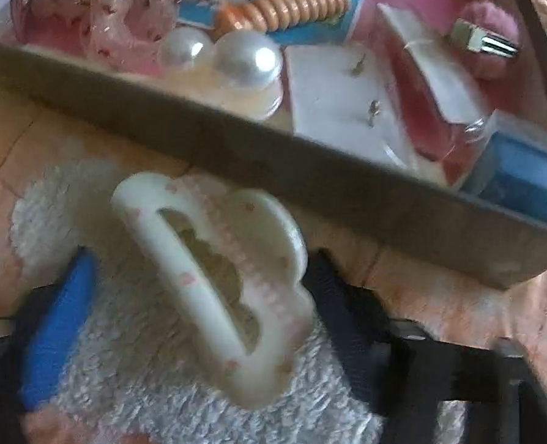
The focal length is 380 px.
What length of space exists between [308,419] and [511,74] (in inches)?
6.78

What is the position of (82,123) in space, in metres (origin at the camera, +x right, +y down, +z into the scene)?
(-0.077, -0.039, 0.135)

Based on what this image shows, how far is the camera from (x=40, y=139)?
0.434ft

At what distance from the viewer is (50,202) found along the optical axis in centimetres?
12.4

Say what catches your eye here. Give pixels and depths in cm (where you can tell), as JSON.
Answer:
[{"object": "grey box", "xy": [143, 119], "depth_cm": 11.2}, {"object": "blue block", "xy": [522, 174], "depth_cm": 8.7}, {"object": "orange spiral tie", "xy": [290, 5]}]

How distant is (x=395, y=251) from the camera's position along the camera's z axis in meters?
0.127

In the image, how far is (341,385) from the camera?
0.110 meters

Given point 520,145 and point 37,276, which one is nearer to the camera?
point 520,145

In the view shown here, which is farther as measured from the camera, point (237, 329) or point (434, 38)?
point (434, 38)

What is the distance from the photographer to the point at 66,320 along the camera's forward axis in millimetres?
85

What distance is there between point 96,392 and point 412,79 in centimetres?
16.1

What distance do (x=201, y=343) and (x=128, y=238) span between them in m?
0.051

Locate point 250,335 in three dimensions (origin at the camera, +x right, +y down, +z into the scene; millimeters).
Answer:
(-5, 29, 94)

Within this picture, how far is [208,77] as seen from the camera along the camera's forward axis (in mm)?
110

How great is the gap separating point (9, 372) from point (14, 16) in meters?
0.183

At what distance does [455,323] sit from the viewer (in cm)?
11.8

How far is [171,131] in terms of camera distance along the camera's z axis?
11.3 cm

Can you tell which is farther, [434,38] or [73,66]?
[434,38]
